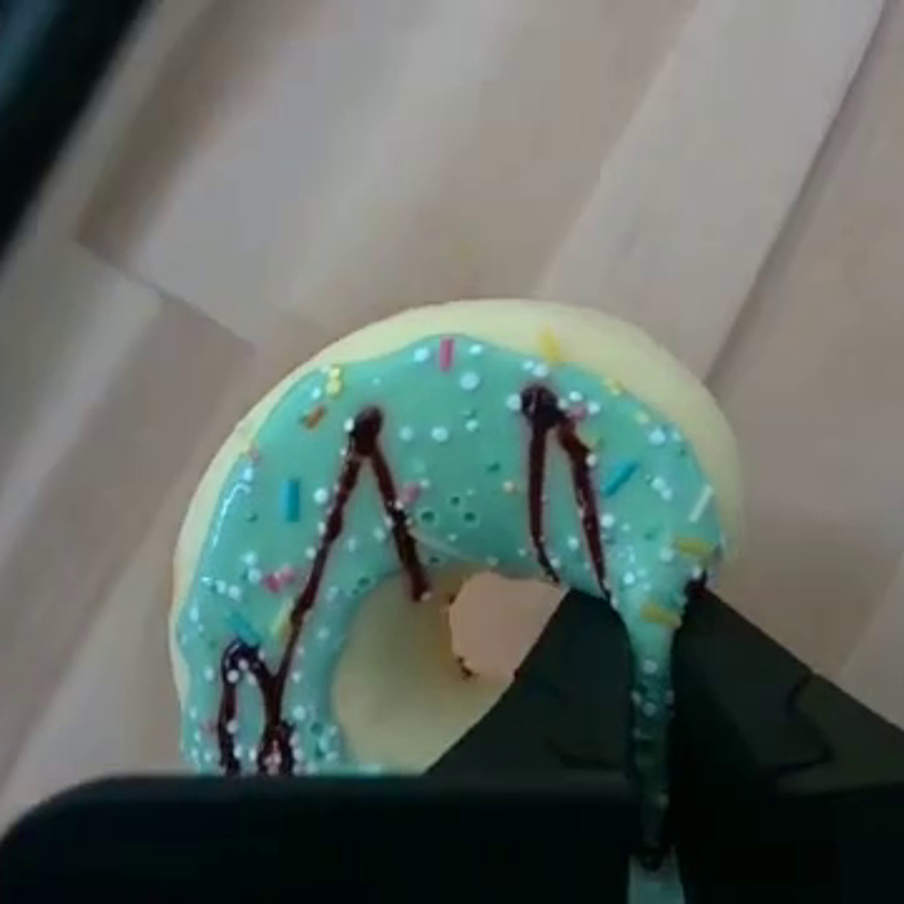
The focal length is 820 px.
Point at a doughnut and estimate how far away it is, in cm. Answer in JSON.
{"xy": [495, 438], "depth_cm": 8.8}
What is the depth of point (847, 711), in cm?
6.8
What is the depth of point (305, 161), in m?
0.160
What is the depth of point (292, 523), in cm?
9.3
